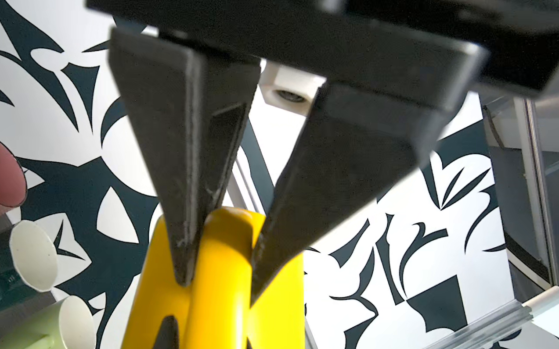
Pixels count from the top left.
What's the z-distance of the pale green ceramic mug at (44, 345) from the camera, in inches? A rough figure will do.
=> 11 in or so.
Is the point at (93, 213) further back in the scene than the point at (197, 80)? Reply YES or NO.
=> YES
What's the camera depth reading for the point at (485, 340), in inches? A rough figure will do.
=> The point at (485, 340) sits about 32 in away.
